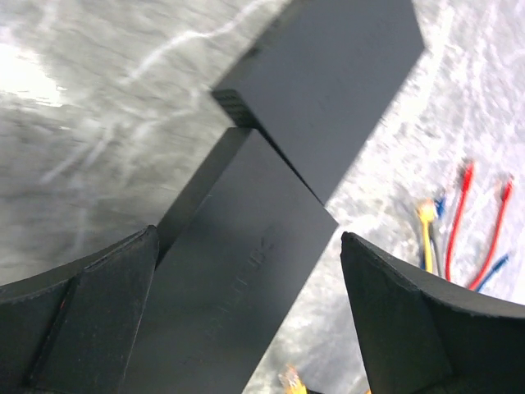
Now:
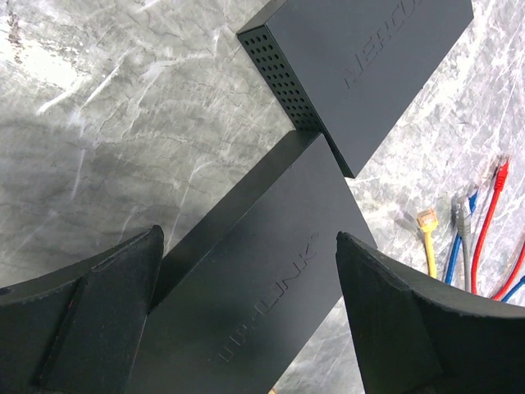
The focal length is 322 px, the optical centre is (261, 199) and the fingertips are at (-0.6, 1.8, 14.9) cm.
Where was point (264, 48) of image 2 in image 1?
[235, 105]
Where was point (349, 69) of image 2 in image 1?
[312, 114]
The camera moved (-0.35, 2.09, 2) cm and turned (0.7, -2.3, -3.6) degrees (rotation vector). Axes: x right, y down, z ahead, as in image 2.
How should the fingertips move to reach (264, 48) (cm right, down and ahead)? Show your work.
Match in image 1: (235, 105)
Lens distortion: small
Without the rotation = (235, 105) rotated by (-0.7, 2.3, 3.6) degrees = (254, 108)
Parallax in y = 108 - 48 = 60 px
Pixels from centre = 108 - 199 = -91 px
Depth = (focal length * move down - pixels from centre * move ahead) / parallax = (322 * 2.09 - (-91) * 2) / 60 = (672.98 - (-182)) / 60 = 854.98 / 60 = 14.2 cm
Right of the camera = (x - centre x) * depth / focal length = (264 - 261) * 14.2 / 322 = 0.1 cm
Down from the camera = (y - centre y) * depth / focal length = (48 - 199) * 14.2 / 322 = -6.7 cm
Offset = (right, down, depth) - fingertips = (0.1, -6.7, 14.2) - (-0.6, 1.8, 14.9) = (0.7, -8.5, -0.7) cm
If I closed now, would that point be between the fingertips? no
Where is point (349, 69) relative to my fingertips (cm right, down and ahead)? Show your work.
Match in image 1: (312, 114)
Lens distortion: small
Without the rotation = (312, 114) rotated by (-0.7, 2.3, 3.6) degrees = (330, 121)
Parallax in y = 121 - 69 = 52 px
Pixels from centre = 121 - 199 = -78 px
Depth = (focal length * move down - pixels from centre * move ahead) / parallax = (322 * 2.09 - (-78) * 2) / 52 = (672.98 - (-156)) / 52 = 828.98 / 52 = 15.9 cm
Right of the camera = (x - centre x) * depth / focal length = (349 - 261) * 15.9 / 322 = 4.3 cm
Down from the camera = (y - centre y) * depth / focal length = (69 - 199) * 15.9 / 322 = -6.4 cm
Offset = (right, down, depth) - fingertips = (4.3, -6.4, 15.9) - (-0.6, 1.8, 14.9) = (4.9, -8.2, 1.0) cm
If I closed now, would that point be between the fingertips? no
